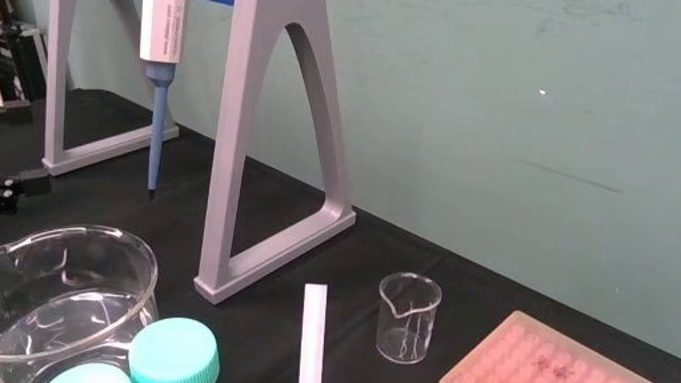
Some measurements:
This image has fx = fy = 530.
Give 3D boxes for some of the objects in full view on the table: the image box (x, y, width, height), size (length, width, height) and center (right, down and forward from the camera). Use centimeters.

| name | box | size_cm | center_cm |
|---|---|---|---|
| small glass beaker | [376, 272, 65, 92] | [3.8, 3.7, 4.9] | [4.3, 8.6, 35.4] |

